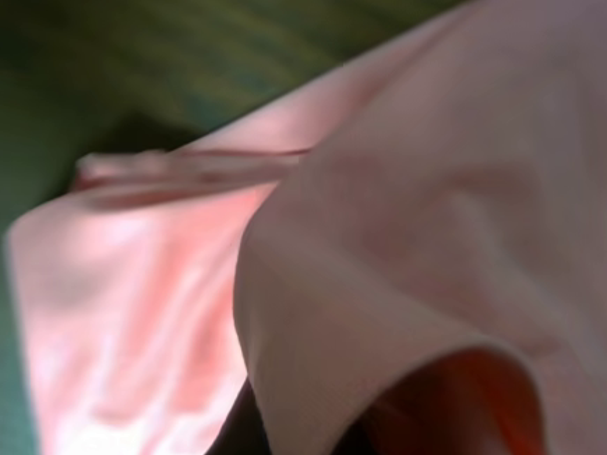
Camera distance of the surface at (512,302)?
183 millimeters.
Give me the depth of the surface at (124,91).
172 millimeters.
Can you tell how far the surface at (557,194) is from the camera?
181 millimeters.
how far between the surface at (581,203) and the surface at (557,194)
10 millimeters.
